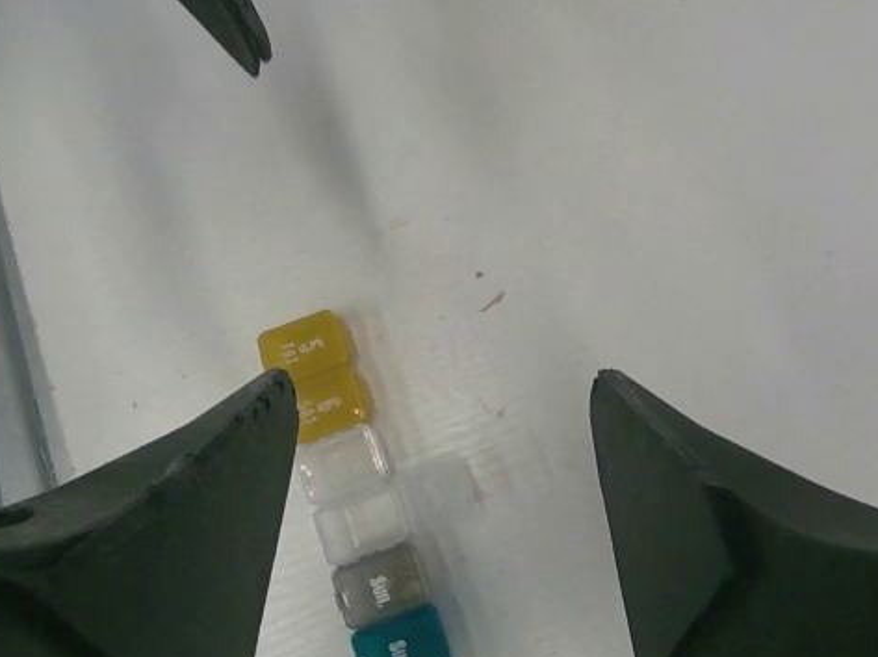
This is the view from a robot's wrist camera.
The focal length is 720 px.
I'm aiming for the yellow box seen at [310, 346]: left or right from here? Left.
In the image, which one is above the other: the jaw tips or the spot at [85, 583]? The jaw tips.
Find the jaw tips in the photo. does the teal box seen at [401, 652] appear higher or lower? Lower.
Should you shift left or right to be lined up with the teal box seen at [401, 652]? Left.
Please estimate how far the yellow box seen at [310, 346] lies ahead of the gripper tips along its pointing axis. 12.4 centimetres.
